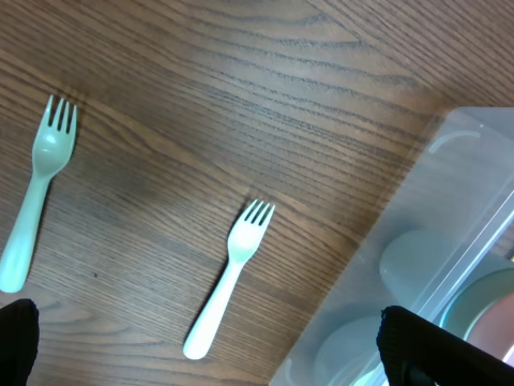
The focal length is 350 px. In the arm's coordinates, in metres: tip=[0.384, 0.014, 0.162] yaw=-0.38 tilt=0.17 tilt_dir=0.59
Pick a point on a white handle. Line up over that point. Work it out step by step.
White handle: pixel (15, 258)
Going straight down, the gripper lands at: (187, 168)
Offset right in the image ≈ -0.130 m
Offset up in the image ≈ -0.066 m
Image right, in the arm's axes = (cos(yaw), sin(yaw)) = (cos(-0.38), sin(-0.38)) = (0.929, -0.371)
Image up, in the arm's axes = (-sin(yaw), cos(yaw)) = (0.371, 0.929)
Move = offset right * image right + offset up * image up = -0.130 * (0.929, -0.371) + (-0.066) * (0.371, 0.929) = (-0.145, -0.013) m
Goal = tip + move = (0.384, 0.014) + (-0.145, -0.013) = (0.239, 0.001) m
Length of the move = sqrt((-0.145)^2 + (-0.013)^2) = 0.146 m
Lined up before the move (within 0.02 m)? 0.146 >= 0.02, so no
